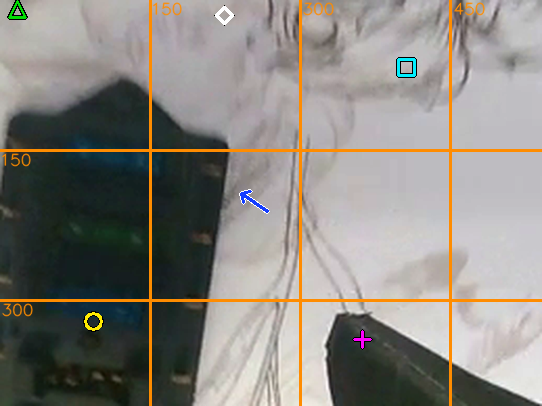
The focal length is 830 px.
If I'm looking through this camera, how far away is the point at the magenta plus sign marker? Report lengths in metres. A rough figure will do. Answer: 0.14 meters
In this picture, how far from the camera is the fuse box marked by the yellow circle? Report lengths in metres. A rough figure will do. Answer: 0.17 meters
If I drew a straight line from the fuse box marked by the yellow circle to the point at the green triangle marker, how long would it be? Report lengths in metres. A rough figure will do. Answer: 0.08 meters
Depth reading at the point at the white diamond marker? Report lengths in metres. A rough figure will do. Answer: 0.20 meters
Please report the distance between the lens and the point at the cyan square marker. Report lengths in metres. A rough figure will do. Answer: 0.21 meters
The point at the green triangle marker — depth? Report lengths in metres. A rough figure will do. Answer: 0.19 meters
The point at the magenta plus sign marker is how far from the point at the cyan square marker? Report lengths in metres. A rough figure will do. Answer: 0.09 meters
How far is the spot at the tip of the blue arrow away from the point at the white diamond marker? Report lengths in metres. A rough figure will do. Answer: 0.04 meters
